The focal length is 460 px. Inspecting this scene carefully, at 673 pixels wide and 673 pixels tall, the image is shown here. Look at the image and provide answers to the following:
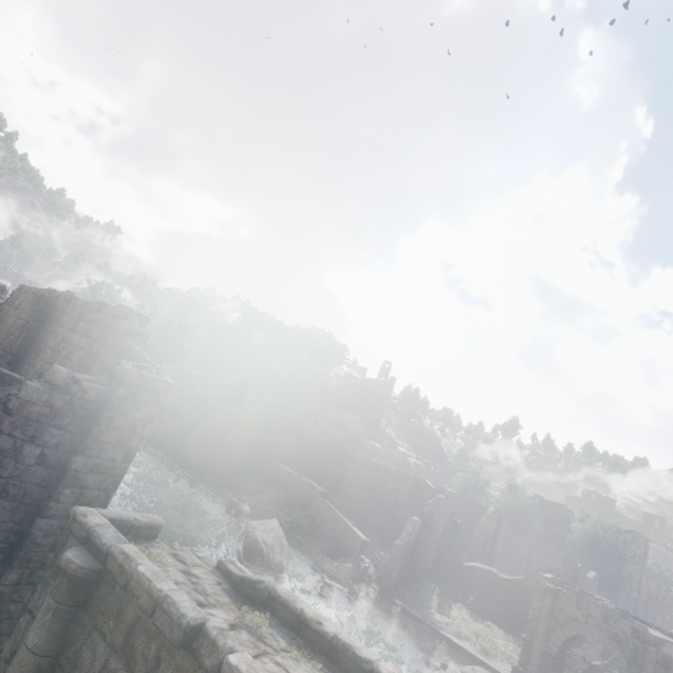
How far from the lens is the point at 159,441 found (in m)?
52.4

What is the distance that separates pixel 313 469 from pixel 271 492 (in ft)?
36.2

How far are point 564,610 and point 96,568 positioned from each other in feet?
103

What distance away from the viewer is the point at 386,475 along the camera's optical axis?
168ft

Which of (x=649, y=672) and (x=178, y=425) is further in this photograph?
(x=178, y=425)

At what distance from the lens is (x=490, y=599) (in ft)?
137

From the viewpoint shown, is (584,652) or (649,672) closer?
(649,672)

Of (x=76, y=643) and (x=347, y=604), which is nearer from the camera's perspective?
(x=76, y=643)

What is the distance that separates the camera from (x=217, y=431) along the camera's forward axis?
49775mm

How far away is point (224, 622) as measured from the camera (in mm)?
7110

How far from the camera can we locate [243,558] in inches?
1279

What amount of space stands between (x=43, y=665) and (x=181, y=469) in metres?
43.1

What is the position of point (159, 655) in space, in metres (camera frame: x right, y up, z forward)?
(-2.11, -3.84, 6.15)

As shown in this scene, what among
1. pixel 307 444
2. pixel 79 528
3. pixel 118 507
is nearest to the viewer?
pixel 79 528

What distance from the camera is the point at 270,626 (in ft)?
24.7

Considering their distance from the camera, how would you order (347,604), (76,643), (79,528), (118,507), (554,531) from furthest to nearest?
(554,531), (118,507), (347,604), (79,528), (76,643)

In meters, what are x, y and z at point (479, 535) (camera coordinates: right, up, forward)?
(15.01, -20.42, 48.46)

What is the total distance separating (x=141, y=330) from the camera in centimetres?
1395

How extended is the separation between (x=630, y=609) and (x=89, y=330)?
292 feet

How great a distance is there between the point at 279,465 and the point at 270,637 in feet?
144

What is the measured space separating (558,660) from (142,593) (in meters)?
32.5

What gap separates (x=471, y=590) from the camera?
42.7m

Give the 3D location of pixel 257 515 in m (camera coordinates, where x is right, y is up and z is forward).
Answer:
(-6.74, -15.70, 42.90)
